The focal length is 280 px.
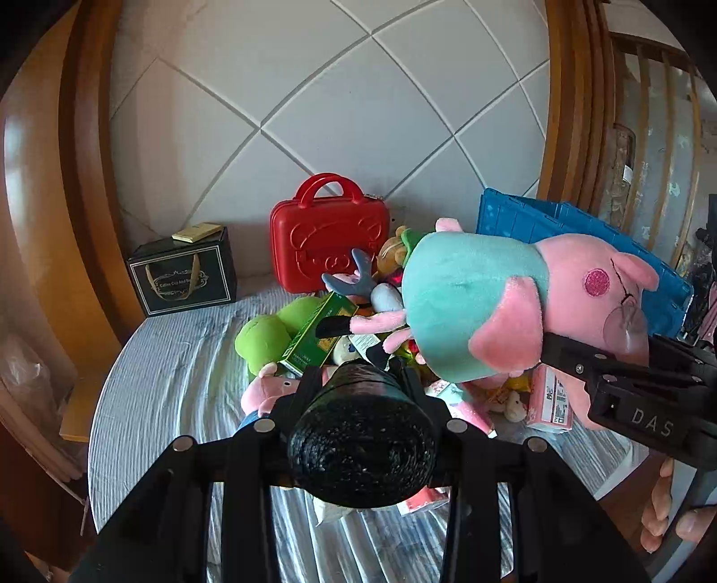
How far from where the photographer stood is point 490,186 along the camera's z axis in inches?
32.73

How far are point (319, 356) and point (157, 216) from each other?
2.053ft

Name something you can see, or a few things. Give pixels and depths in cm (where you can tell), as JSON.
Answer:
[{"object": "bed", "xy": [179, 359], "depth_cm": 48.6}, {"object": "large pig plush", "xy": [484, 296]}, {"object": "red toy suitcase", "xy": [330, 236], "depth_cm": 61.9}, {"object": "padded headboard", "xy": [336, 90], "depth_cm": 55.7}, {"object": "black gift box", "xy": [184, 276], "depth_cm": 56.9}, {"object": "green plush", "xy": [269, 332], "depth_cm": 44.3}]

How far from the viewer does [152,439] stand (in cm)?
33.2

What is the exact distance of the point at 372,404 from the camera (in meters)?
0.07

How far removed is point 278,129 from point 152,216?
1.397ft

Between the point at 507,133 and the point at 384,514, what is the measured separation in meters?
1.10

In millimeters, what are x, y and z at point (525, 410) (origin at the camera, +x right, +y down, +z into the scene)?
(301, 191, 399)

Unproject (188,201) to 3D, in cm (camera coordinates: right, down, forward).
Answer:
(-46.0, -27.9, 60.8)

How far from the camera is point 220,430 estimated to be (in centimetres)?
37.7

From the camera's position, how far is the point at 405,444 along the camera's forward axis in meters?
0.07

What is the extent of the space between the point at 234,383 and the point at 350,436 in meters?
0.47

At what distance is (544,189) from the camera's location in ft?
2.77

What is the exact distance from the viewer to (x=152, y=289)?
0.55m

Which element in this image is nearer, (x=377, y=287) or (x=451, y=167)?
(x=377, y=287)

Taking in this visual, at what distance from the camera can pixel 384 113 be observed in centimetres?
62.4

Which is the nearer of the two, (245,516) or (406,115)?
(245,516)
